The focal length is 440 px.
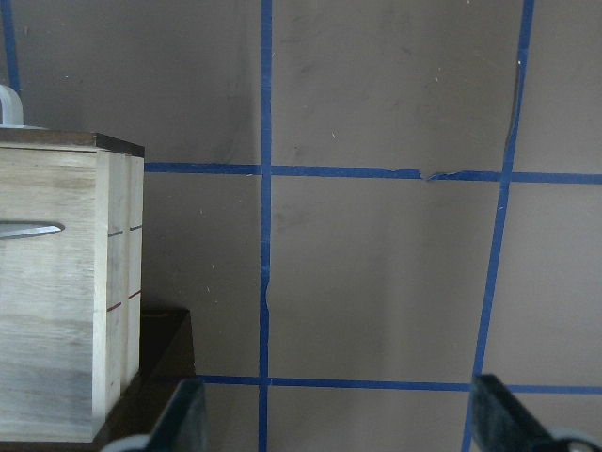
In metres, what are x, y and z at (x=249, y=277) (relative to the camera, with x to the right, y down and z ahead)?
(-0.056, 0.052, 0.463)

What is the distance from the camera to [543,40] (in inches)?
15.77

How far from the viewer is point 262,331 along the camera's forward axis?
47.9cm

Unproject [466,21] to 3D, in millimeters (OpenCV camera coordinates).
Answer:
(150, -189, 398)

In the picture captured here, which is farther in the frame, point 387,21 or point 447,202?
point 447,202

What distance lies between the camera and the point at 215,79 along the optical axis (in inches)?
16.32

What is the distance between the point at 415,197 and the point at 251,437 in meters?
0.33

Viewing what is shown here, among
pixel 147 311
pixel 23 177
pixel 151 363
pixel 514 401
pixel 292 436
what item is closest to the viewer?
pixel 514 401

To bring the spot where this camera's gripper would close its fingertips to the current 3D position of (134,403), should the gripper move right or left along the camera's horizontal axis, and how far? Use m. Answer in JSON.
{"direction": "left", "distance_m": 0.138}

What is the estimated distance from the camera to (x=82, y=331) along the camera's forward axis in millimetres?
348

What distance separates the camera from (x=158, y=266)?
462 millimetres

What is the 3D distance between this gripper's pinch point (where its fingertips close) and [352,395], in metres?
0.36

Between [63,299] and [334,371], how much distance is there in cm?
28.7

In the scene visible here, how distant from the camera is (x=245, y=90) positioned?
1.366 ft

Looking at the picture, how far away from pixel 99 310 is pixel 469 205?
0.35m

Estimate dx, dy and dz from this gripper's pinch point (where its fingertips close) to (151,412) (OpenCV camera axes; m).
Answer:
(-0.136, 0.095, 0.198)

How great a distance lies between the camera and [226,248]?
1.496ft

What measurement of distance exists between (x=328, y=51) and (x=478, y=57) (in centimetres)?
13.9

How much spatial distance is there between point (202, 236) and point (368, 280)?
0.18m

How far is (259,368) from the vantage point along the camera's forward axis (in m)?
0.49

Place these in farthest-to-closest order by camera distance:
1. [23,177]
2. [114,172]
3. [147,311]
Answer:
[147,311]
[23,177]
[114,172]

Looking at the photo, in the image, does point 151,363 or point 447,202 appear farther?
point 447,202

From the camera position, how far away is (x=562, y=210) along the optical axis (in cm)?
44.0

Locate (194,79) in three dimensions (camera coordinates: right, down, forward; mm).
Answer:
(-103, -141, 415)

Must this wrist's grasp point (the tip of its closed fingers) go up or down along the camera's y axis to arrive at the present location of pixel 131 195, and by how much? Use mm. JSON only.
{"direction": "up", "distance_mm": 82}

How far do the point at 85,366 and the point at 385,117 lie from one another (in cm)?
34.3
